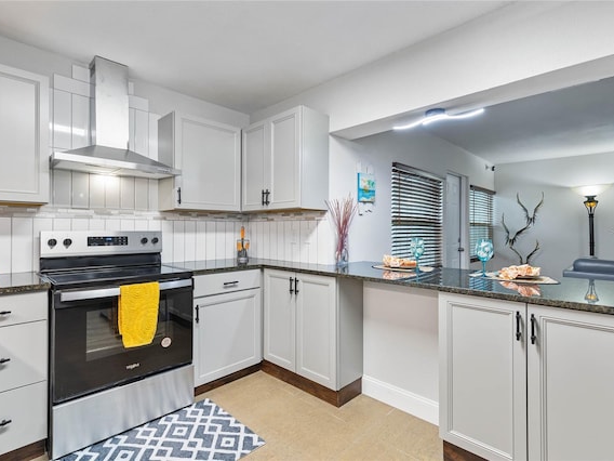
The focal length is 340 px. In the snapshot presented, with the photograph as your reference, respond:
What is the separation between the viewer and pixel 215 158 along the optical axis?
301 centimetres

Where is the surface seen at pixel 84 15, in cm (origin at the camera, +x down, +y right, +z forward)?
(-125, -129, 196)

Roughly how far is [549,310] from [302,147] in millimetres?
1907

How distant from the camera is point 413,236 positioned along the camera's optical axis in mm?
4056

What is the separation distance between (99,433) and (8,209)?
153cm

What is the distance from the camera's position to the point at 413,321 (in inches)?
93.0

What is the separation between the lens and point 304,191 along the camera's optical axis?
2719 mm

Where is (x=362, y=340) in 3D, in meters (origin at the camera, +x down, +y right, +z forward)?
(0.85, 0.43, 2.64)

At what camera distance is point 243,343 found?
9.16 feet

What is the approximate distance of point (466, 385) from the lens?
5.72ft

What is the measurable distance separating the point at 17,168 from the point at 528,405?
9.86 feet

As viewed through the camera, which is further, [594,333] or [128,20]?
[128,20]

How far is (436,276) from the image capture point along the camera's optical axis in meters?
2.11

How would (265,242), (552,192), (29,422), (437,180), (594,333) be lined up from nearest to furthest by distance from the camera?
(594,333) → (29,422) → (265,242) → (437,180) → (552,192)

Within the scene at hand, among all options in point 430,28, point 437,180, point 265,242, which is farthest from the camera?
point 437,180

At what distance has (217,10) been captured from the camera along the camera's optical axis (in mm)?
1939

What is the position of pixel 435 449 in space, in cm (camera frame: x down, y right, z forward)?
(123, 72, 194)

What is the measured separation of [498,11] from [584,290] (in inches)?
61.1

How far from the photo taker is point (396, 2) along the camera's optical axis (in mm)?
1889

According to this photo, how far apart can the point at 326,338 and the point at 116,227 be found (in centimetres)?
185

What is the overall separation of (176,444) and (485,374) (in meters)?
1.72

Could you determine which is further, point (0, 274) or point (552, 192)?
point (552, 192)

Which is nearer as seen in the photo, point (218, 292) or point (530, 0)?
point (530, 0)
